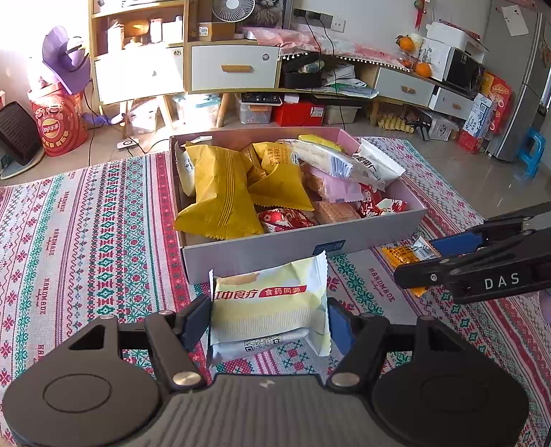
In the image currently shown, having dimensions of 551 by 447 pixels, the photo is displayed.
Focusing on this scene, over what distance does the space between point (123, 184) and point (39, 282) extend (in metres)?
0.167

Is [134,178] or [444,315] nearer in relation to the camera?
[444,315]

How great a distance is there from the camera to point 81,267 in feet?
0.678

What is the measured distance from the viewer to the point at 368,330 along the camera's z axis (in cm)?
8.6

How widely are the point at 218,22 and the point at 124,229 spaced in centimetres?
99.9

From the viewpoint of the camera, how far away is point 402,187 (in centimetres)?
29.4

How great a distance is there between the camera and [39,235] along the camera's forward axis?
22.0 cm

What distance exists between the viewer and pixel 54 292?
0.180m

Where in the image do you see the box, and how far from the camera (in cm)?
[261,250], 20.9 cm

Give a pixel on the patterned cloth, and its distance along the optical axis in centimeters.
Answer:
(77, 245), 22.4 centimeters

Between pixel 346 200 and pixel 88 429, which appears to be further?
pixel 346 200

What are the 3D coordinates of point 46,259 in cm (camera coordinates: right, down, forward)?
(-23.8, 3.3, 20.2)

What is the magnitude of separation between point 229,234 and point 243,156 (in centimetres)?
10.6

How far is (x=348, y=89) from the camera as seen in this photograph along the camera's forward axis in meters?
1.168

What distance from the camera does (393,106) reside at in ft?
4.767

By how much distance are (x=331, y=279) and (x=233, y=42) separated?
1.043m

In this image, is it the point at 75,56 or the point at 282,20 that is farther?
the point at 282,20

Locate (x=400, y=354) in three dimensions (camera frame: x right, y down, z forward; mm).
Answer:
(103, 105, 184)

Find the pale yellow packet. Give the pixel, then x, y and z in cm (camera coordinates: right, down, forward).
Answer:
(270, 310), at (-0.3, 4.7, 14.1)

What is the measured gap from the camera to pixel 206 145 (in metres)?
0.238
